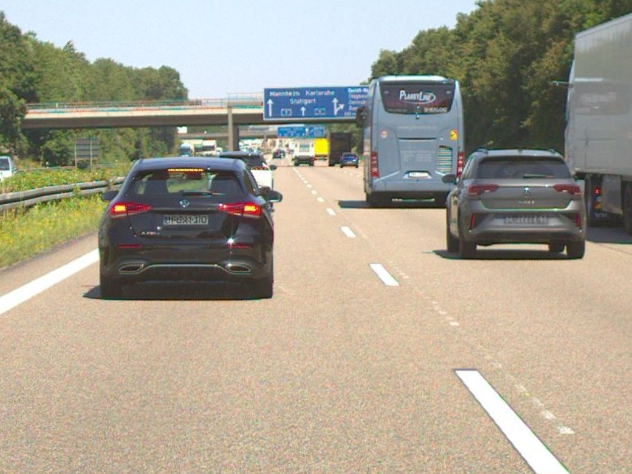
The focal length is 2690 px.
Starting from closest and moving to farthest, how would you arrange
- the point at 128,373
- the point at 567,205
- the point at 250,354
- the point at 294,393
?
1. the point at 294,393
2. the point at 128,373
3. the point at 250,354
4. the point at 567,205

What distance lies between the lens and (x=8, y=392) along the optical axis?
17.2m

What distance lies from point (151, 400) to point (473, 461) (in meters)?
3.67

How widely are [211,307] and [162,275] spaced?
1.73 metres

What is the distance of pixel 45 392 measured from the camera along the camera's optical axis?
1717cm

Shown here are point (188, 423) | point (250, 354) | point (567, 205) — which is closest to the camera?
point (188, 423)

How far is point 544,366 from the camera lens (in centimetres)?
1942

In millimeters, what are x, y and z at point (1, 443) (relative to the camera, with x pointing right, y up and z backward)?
(-1675, -1097, -14353)

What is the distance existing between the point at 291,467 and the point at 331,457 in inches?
14.7

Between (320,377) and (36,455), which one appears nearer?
(36,455)

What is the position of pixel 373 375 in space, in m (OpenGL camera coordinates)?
(0.40, -0.95, -18.73)

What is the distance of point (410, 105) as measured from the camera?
7092 centimetres

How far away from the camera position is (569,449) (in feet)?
46.2

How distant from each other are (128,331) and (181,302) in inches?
170

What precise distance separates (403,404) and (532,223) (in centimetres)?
1973

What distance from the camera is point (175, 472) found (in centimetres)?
1291

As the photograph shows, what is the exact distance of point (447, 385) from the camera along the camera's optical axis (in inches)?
701

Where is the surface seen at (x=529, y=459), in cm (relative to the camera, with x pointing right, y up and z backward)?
(108, -112, -1364)

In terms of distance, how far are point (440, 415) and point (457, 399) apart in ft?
3.56

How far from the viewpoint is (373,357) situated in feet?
65.9

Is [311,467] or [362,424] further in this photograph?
[362,424]

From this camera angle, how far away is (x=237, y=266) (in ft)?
82.9
